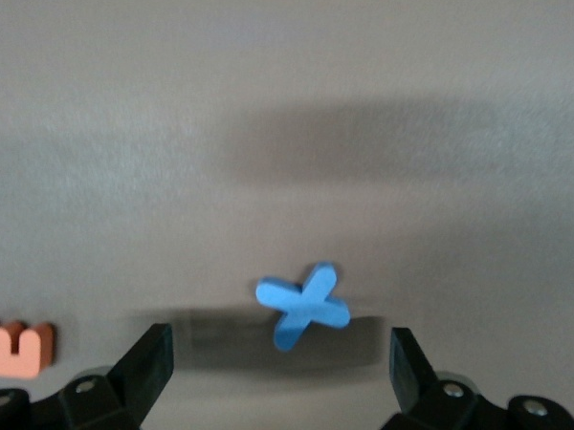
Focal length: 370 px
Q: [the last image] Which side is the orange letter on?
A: left
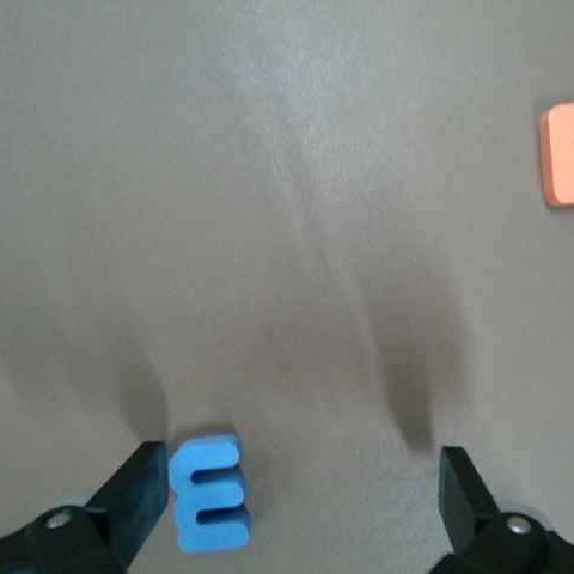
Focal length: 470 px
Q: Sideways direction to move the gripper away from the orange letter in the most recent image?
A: left
